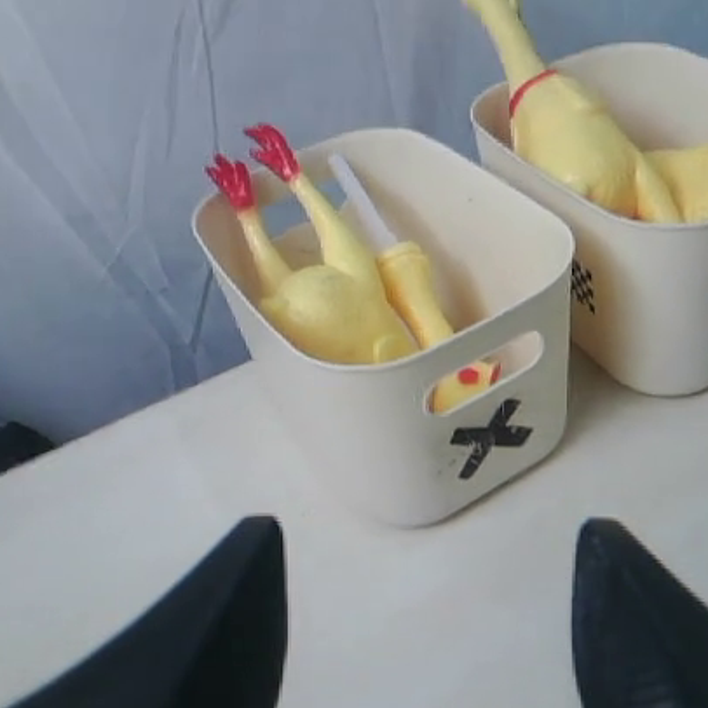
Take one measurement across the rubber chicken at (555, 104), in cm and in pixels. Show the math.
Actual span ≈ 5.9 cm
Opposite edges: (513, 137), (579, 86)
Span in pixels = sqrt((579 - 513)^2 + (137 - 86)^2) = 83 px
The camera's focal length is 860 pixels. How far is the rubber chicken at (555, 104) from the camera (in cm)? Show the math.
Depth = focal length * actual span / span in pixels = 860 * 5.9 / 83 = 61.1 cm
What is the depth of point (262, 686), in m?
0.105
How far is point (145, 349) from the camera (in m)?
0.842
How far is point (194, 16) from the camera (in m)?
0.662
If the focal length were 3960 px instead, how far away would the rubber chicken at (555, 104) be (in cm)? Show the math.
Depth = focal length * actual span / span in pixels = 3960 * 5.9 / 83 = 281.5 cm
